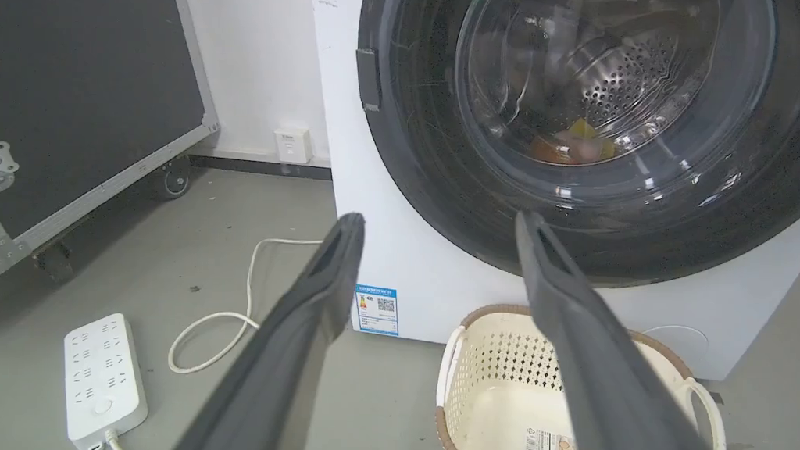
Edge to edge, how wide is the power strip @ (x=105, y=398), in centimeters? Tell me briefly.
The width of the power strip @ (x=105, y=398) is 10.9 cm.
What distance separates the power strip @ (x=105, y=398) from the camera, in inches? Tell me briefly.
The power strip @ (x=105, y=398) is at a depth of 21.4 in.
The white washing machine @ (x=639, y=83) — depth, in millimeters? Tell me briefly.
Relative to the camera, the white washing machine @ (x=639, y=83) sits at a depth of 418 mm.
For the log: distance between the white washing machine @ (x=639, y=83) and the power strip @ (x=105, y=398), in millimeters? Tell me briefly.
The white washing machine @ (x=639, y=83) and the power strip @ (x=105, y=398) are 844 mm apart.
